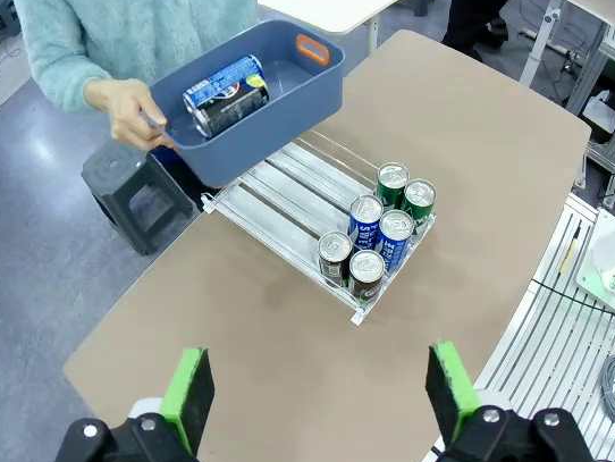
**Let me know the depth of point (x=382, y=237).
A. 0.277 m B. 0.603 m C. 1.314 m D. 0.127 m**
B. 0.603 m

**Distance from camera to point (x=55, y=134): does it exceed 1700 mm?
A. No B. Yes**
B. Yes

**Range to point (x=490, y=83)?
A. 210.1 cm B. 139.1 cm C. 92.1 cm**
C. 92.1 cm

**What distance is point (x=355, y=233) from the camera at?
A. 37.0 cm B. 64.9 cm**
B. 64.9 cm

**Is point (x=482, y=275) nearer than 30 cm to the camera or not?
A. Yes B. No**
B. No

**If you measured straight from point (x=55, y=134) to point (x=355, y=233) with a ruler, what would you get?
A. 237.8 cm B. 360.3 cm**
A. 237.8 cm

